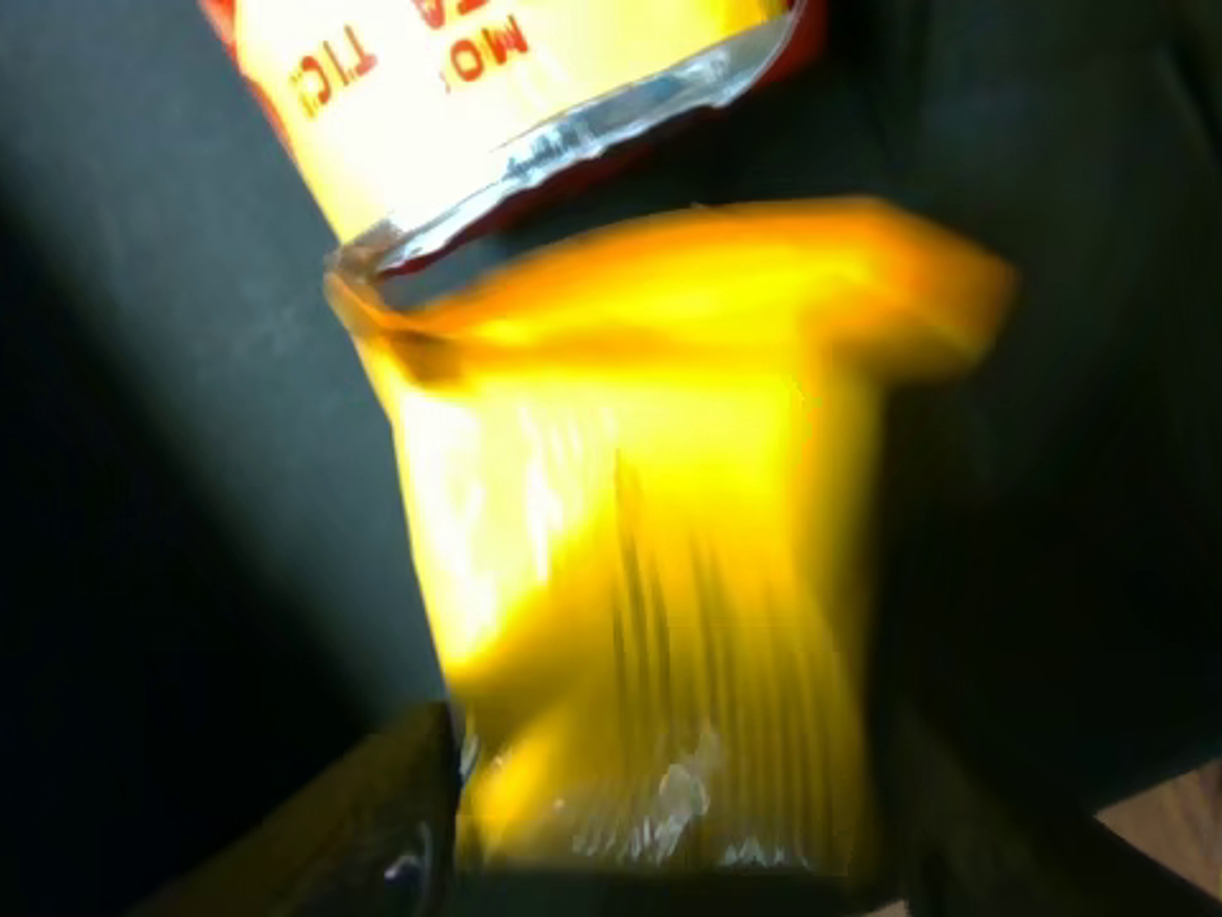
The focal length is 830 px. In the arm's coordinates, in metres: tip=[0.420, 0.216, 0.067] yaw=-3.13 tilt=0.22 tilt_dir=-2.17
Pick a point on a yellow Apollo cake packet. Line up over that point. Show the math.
Yellow Apollo cake packet: pixel (632, 393)
Spot straight below the gripper: (660, 758)
Error right in the picture ≈ -0.003 m
Error up in the picture ≈ 0.044 m
Picture right, in the arm's axes = (cos(yaw), sin(yaw)) = (cos(-3.13), sin(-3.13)) = (-1.000, -0.012)
Picture up, in the arm's axes = (-sin(yaw), cos(yaw)) = (0.012, -1.000)
Move = error right * picture right + error up * picture up = -0.003 * (-1.000, -0.012) + 0.044 * (0.012, -1.000) = (0.004, -0.044) m
Target = tip + move = (0.420, 0.216) + (0.004, -0.044) = (0.424, 0.172) m
Length of the move = sqrt(0.004^2 + (-0.044)^2) = 0.044 m
Already lined up (within 0.02 m)? 0.044 >= 0.02, so no
